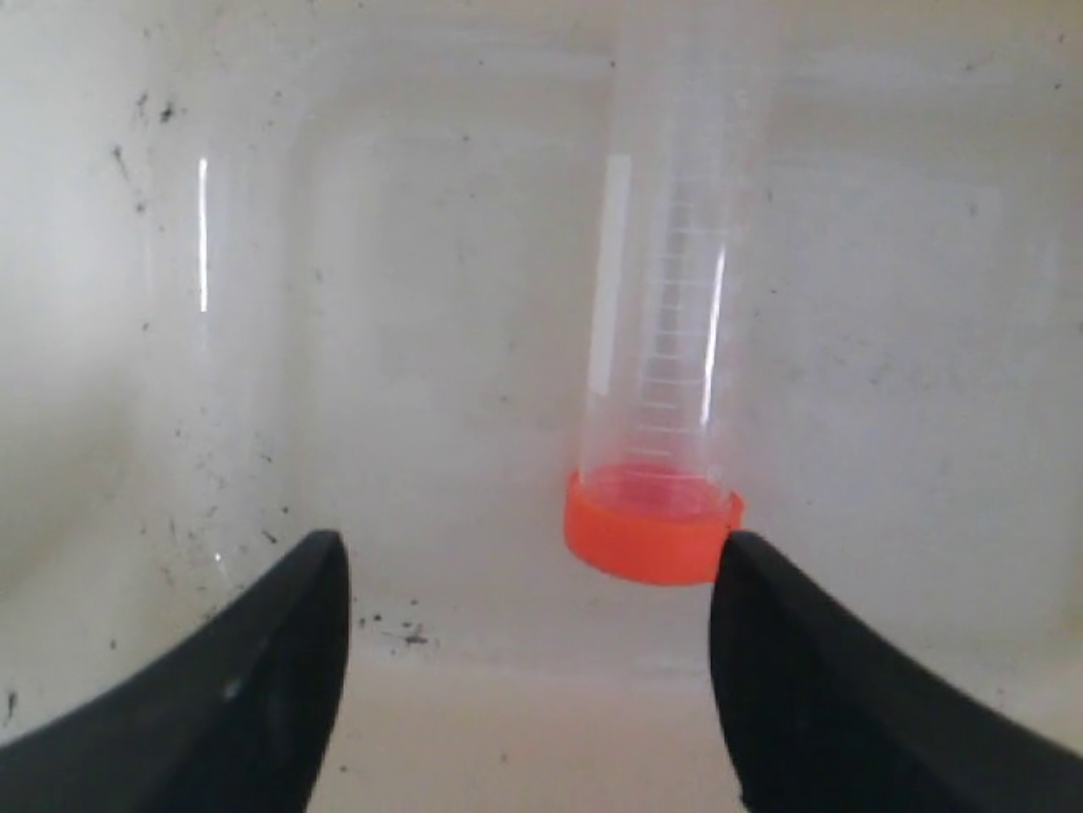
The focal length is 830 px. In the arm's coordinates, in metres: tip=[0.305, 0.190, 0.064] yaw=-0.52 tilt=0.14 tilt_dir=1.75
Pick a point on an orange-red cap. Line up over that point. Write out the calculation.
Orange-red cap: at (637, 542)
Going straight down, the gripper lands at: (557, 448)
Gap right in the image ≈ 0.016 m
Gap up in the image ≈ -0.009 m
Image right, in the arm's axes = (cos(yaw), sin(yaw)) = (cos(-0.52), sin(-0.52)) = (0.868, -0.497)
Image up, in the arm's axes = (-sin(yaw), cos(yaw)) = (0.497, 0.868)
Move = gap right * image right + gap up * image up = 0.016 * (0.868, -0.497) + (-0.009) * (0.497, 0.868) = (0.009, -0.016) m
Goal = tip + move = (0.305, 0.190) + (0.009, -0.016) = (0.314, 0.174) m
Length of the move = sqrt(0.009^2 + (-0.016)^2) = 0.018 m
Lined up to begin with (within 0.02 m)? 0.018 < 0.02, so yes
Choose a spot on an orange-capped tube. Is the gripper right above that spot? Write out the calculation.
Orange-capped tube: at (652, 508)
Going straight down, the gripper lands at: (557, 448)
Gap right in the image ≈ 0.020 m
Gap up in the image ≈ -0.008 m
Image right, in the arm's axes = (cos(yaw), sin(yaw)) = (cos(-0.52), sin(-0.52)) = (0.868, -0.497)
Image up, in the arm's axes = (-sin(yaw), cos(yaw)) = (0.497, 0.868)
Move = gap right * image right + gap up * image up = 0.020 * (0.868, -0.497) + (-0.008) * (0.497, 0.868) = (0.013, -0.017) m
Goal = tip + move = (0.305, 0.190) + (0.013, -0.017) = (0.318, 0.173) m
Length of the move = sqrt(0.013^2 + (-0.017)^2) = 0.021 m
Lined up (within 0.02 m)? 0.021 >= 0.02, so no
